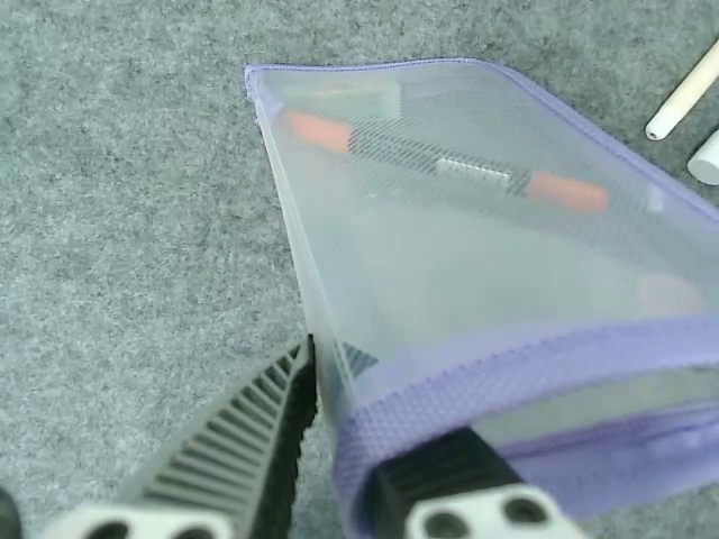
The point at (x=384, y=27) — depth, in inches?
10.3 inches

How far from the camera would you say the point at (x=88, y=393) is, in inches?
10.2 inches

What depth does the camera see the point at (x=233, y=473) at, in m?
0.084 meters

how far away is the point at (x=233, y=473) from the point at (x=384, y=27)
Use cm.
24.1 centimeters

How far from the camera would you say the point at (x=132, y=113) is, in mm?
254 millimeters

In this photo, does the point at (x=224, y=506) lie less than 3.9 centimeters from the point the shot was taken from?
nope

